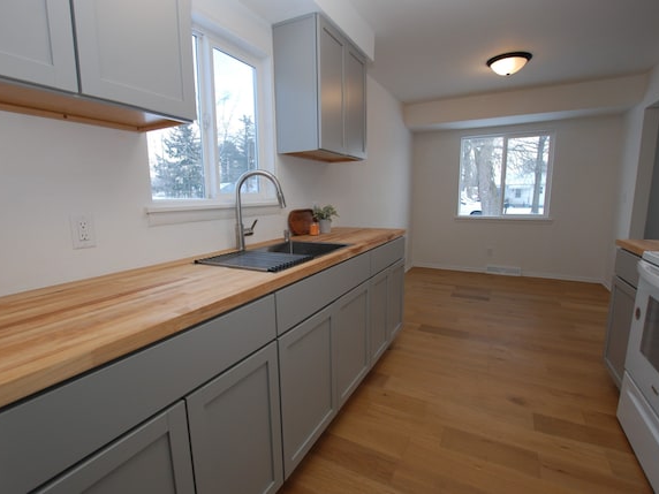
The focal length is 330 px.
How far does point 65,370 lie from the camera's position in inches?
23.5

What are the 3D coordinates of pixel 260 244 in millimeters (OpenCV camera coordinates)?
(-414, -14, 1990)

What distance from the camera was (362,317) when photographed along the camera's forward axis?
1992 mm

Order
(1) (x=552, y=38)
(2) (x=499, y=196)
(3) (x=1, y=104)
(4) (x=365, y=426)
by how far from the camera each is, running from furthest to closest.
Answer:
(2) (x=499, y=196) > (1) (x=552, y=38) > (4) (x=365, y=426) > (3) (x=1, y=104)

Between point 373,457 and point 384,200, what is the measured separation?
9.68 feet

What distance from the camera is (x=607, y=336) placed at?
2.18 m

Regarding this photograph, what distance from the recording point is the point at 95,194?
1.21 metres

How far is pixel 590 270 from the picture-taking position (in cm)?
457

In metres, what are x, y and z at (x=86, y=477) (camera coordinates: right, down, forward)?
(-0.48, 0.45, 0.64)

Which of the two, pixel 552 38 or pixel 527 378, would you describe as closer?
pixel 527 378

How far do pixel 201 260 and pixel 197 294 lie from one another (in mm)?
530

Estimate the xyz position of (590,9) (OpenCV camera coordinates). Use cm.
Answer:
(179, -164, 234)

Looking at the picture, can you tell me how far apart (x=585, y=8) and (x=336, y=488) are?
3304 mm

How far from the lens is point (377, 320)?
224 centimetres

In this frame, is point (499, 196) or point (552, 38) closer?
point (552, 38)

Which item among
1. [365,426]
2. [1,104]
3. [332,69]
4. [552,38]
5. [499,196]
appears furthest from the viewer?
[499,196]

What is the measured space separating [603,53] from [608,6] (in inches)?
38.3

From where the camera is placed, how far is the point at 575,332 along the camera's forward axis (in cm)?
300

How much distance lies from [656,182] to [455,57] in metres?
3.08

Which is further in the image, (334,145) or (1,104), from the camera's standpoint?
(334,145)

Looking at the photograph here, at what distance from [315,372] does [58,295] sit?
3.30 ft

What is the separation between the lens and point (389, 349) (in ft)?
8.75

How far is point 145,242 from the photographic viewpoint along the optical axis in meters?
1.40
